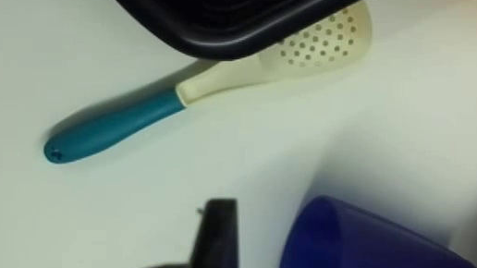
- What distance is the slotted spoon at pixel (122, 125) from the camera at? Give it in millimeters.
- approx. 313 mm
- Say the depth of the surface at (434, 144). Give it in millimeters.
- approx. 319 mm
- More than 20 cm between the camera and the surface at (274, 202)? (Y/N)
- Y
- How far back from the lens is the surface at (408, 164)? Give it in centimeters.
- approx. 32.3 cm
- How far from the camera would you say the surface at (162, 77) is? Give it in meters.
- approx. 0.316 m
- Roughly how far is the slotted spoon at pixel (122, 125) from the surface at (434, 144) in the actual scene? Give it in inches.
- approx. 5.8 in
